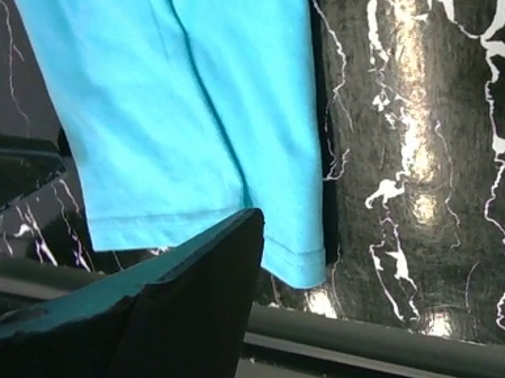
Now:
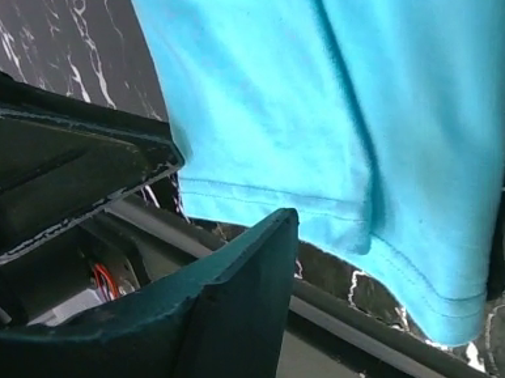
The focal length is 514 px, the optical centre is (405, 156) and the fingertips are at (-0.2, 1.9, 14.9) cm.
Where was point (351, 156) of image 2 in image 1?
[227, 175]
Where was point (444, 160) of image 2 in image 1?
[286, 164]
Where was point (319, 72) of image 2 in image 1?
[201, 122]
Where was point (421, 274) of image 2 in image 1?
[282, 245]
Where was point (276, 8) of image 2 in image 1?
[168, 83]
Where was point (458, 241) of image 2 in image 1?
[301, 214]
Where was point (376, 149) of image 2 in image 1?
[243, 168]
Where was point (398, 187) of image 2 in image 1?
[260, 191]
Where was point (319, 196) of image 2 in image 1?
[207, 210]
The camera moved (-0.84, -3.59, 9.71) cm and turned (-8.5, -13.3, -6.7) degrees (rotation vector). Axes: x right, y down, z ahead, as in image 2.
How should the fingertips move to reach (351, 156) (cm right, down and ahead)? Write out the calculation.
Match in image 1: (227, 175)
Lens distortion: small
With the camera's turn undone = (227, 175) rotated by (8.5, 13.3, 6.7) degrees = (355, 86)
Parallax in y = 86 - 156 = -70 px
Pixels from centre = 86 - 156 = -70 px
Depth = (focal length · move down - pixels from centre · move ahead) / parallax = (514 · (-3.59) - (-70) · 9.71) / (-70) = (-1845.26 - (-679.7)) / (-70) = -1165.56 / (-70) = 16.7 cm
Right of the camera = (x - centre x) · depth / focal length = (351 - 405) · 16.7 / 514 = -1.8 cm
Down from the camera = (y - centre y) · depth / focal length = (156 - 156) · 16.7 / 514 = 0.0 cm
Offset = (right, down, depth) - fingertips = (-1.8, 0.0, 16.7) - (-0.2, 1.9, 14.9) = (-1.6, -1.9, 1.8) cm
Between the fingers? no
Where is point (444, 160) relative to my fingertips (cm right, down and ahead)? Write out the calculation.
Match in image 1: (286, 164)
Lens distortion: small
With the camera's turn undone = (286, 164) rotated by (8.5, 13.3, 6.7) degrees = (411, 81)
Parallax in y = 81 - 160 = -79 px
Pixels from centre = 81 - 156 = -75 px
Depth = (focal length · move down - pixels from centre · move ahead) / parallax = (514 · (-3.59) - (-75) · 9.71) / (-79) = (-1845.26 - (-728.25)) / (-79) = -1117.01 / (-79) = 14.1 cm
Right of the camera = (x - centre x) · depth / focal length = (444 - 405) · 14.1 / 514 = 1.1 cm
Down from the camera = (y - centre y) · depth / focal length = (160 - 156) · 14.1 / 514 = 0.1 cm
Offset = (right, down, depth) - fingertips = (1.1, 0.1, 14.1) - (-0.2, 1.9, 14.9) = (1.3, -1.8, -0.8) cm
Between the fingers? maybe
